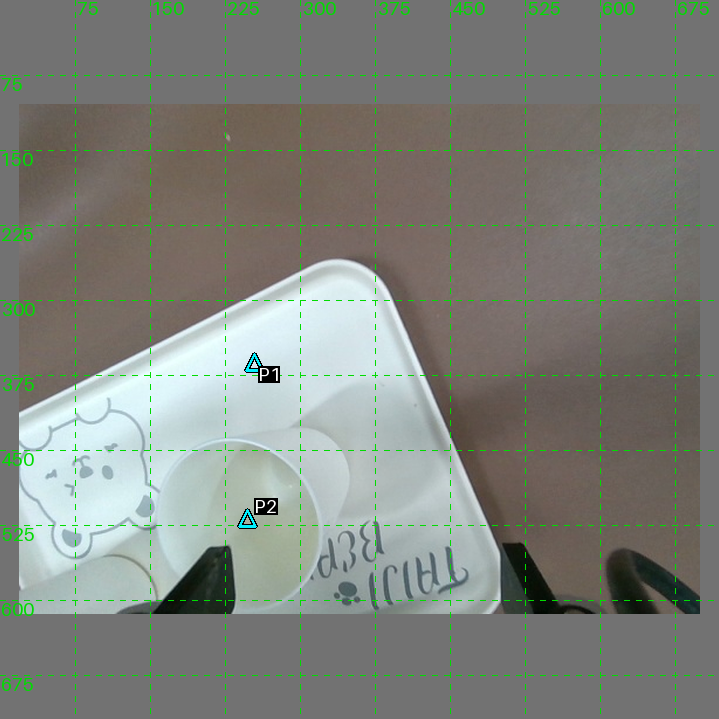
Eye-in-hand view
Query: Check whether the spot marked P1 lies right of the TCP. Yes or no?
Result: no
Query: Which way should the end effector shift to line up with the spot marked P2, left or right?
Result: left
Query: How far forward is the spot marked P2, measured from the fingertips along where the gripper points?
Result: 3.1 in
